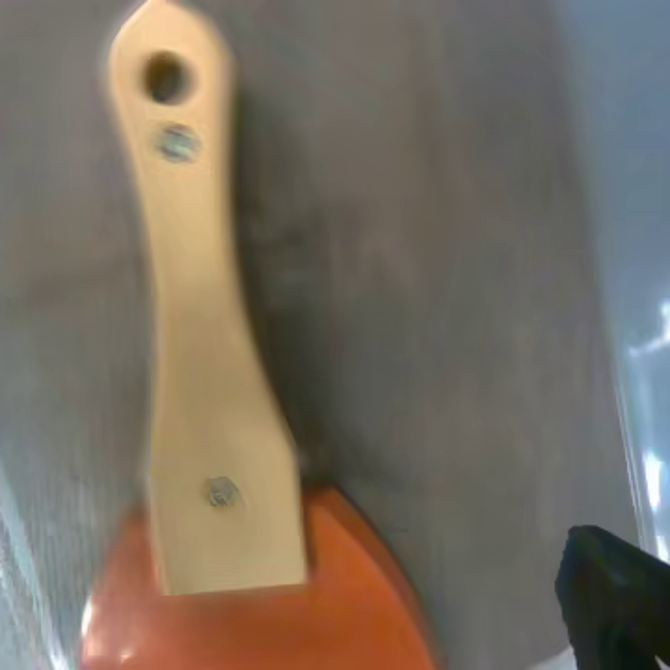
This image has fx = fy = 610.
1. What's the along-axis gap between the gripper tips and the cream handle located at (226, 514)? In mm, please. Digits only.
31
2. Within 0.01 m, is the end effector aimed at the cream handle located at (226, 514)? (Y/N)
N
